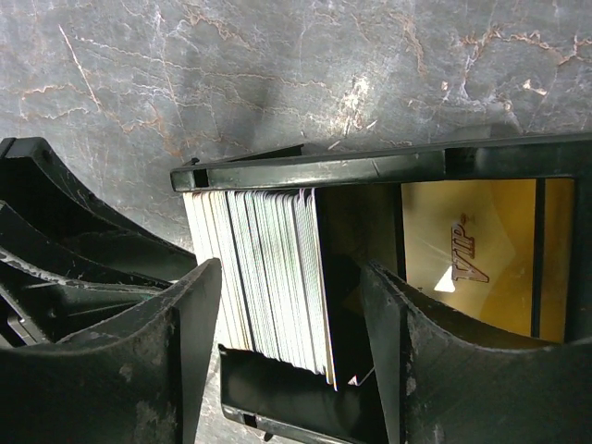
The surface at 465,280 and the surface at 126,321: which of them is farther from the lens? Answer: surface at 465,280
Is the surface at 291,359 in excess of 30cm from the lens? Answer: no
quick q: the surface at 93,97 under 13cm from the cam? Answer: no
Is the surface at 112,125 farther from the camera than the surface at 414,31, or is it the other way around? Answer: surface at 112,125
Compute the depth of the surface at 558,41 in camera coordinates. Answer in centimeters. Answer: 13.7
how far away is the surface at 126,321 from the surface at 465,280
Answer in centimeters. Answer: 15.3
